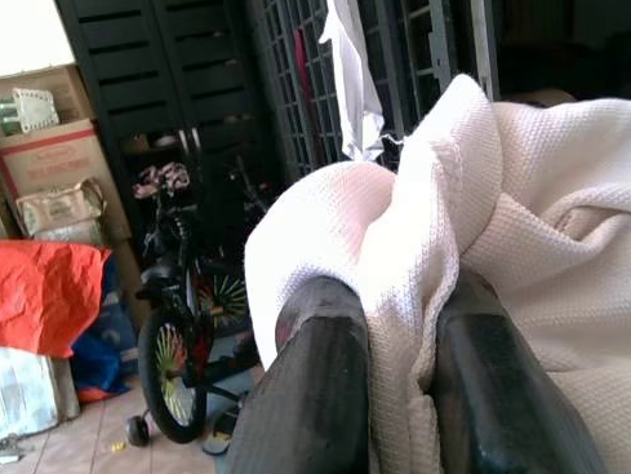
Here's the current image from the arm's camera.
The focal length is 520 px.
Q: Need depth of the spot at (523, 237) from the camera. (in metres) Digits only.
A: 0.091
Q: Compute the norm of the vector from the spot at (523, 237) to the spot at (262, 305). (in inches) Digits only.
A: 1.9
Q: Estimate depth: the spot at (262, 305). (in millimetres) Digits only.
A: 96
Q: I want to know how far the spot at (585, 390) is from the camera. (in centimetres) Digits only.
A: 8.1
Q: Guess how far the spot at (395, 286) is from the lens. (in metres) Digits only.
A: 0.071
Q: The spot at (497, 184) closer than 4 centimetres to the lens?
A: no
